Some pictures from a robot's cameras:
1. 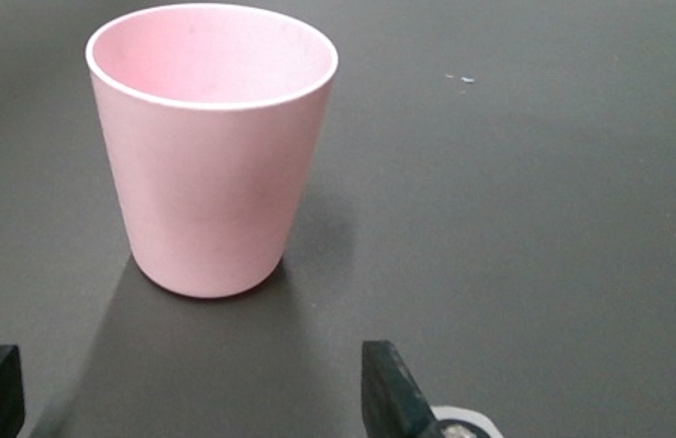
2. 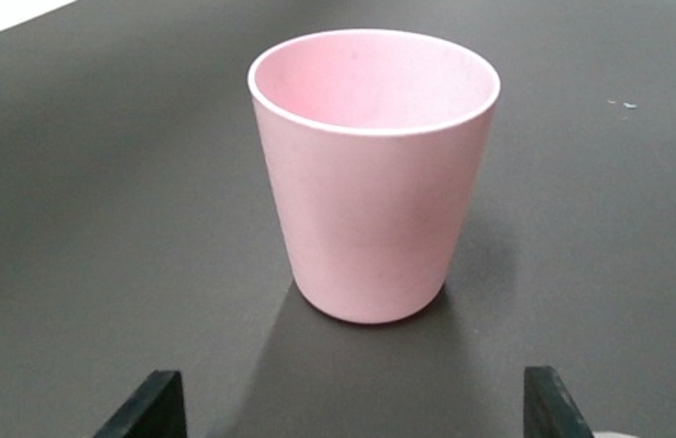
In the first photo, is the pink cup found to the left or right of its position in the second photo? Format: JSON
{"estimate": "left"}
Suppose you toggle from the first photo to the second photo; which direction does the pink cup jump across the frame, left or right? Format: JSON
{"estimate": "right"}
